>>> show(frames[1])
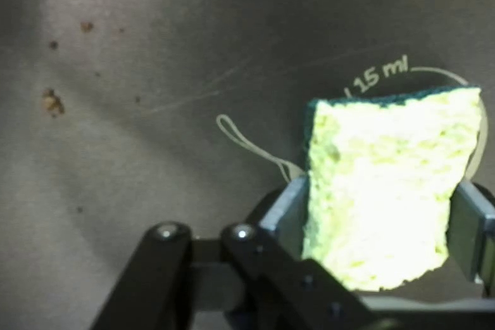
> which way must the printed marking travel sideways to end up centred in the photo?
left
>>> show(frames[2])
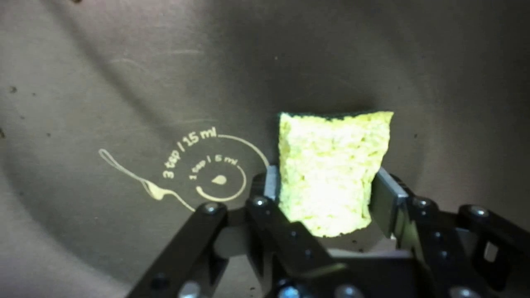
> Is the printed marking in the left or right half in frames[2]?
left
